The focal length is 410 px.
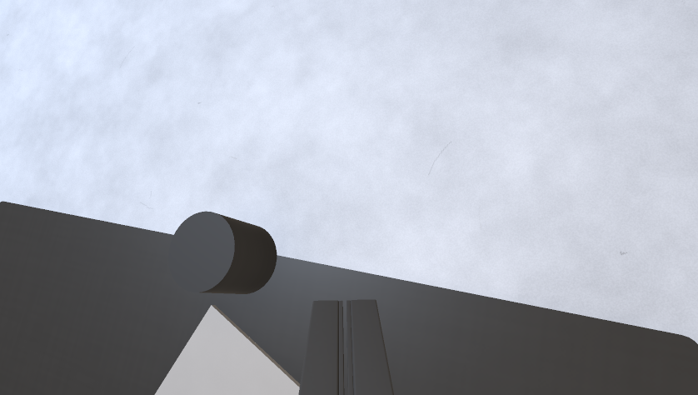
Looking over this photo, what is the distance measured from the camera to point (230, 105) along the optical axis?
0.33 metres

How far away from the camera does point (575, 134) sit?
232 mm

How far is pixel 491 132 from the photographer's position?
0.815ft

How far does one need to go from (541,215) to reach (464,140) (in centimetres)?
6.3

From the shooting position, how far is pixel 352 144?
280mm

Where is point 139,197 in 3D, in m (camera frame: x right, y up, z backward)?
(-0.170, 0.000, -0.338)

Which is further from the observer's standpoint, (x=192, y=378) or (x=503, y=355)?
(x=192, y=378)

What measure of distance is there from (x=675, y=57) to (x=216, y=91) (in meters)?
0.30

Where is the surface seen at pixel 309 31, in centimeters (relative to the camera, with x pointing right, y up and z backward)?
(-3.0, 12.7, -31.6)

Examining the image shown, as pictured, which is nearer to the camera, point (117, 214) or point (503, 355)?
point (503, 355)

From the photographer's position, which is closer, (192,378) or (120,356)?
(192,378)

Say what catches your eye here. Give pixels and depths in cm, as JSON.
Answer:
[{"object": "cylinder", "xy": [221, 255], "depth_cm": 23.9}]

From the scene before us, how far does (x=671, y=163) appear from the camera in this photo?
21.2 cm

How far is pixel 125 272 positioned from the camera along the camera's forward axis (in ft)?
1.06

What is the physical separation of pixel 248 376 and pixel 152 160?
19.2 cm

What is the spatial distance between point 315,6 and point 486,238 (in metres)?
0.22

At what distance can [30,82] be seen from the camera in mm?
431

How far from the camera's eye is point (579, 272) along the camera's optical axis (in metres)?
0.21
